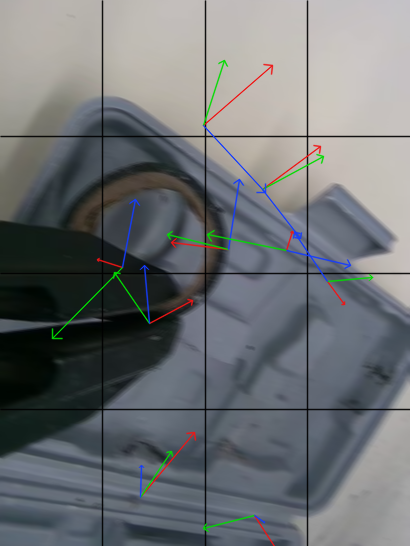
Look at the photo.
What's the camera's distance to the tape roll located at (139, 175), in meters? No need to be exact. 0.09 metres
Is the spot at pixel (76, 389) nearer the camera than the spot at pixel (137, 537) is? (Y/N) Y
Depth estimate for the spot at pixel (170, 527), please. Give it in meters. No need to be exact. 0.16 metres
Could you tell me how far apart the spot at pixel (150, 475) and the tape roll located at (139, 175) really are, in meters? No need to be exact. 0.12 metres
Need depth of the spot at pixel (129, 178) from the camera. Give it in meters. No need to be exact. 0.09 metres
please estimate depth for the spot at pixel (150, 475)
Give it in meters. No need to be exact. 0.15 metres
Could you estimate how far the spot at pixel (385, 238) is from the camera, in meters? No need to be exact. 0.14 metres
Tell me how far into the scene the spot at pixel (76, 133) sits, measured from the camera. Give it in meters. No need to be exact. 0.10 metres
